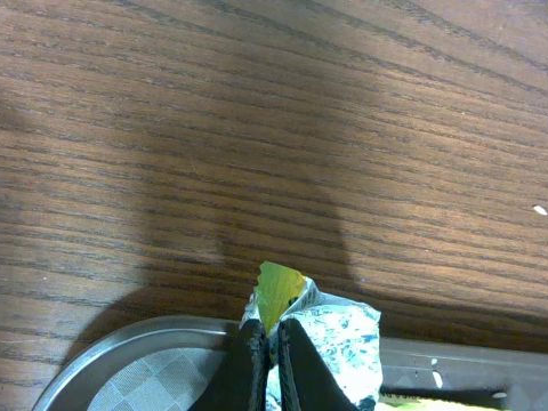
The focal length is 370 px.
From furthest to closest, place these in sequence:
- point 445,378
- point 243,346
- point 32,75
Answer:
point 445,378 > point 32,75 > point 243,346

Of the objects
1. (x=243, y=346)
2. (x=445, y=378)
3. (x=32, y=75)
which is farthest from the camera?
(x=445, y=378)

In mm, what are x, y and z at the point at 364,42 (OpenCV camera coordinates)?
(37, -67, 153)

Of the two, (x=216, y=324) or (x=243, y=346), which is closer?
(x=243, y=346)

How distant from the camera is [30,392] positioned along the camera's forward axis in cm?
12.6

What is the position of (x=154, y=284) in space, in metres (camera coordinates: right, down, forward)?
(-0.043, 0.029, 0.134)

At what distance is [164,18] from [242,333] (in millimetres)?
118

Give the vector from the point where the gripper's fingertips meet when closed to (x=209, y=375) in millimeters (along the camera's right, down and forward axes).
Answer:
(-22, 28, 40)

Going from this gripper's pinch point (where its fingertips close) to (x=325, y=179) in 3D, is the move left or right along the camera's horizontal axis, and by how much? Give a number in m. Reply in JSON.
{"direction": "right", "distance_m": 0.022}

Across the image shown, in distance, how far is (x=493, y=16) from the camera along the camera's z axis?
0.540ft

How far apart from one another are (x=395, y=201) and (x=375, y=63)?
0.058m

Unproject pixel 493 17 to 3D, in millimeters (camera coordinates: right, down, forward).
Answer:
(98, -84, 165)

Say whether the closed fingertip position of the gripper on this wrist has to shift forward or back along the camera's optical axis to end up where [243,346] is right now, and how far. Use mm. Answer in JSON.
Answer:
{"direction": "back", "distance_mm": 20}

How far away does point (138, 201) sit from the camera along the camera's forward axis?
5.30 inches

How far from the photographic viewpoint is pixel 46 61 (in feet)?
0.428

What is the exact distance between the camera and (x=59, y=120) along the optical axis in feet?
0.428

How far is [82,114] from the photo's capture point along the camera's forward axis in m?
0.132

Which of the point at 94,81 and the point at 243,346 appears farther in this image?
the point at 94,81

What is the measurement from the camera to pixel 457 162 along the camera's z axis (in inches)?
6.26

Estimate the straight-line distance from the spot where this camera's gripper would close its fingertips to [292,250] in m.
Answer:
0.053

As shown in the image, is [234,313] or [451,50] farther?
[451,50]

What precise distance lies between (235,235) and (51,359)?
0.077 meters

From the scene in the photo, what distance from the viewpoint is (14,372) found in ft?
0.411

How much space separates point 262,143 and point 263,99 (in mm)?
17

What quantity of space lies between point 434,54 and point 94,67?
137 millimetres

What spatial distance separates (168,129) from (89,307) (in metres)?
0.070

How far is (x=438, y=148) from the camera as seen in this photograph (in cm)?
15.8
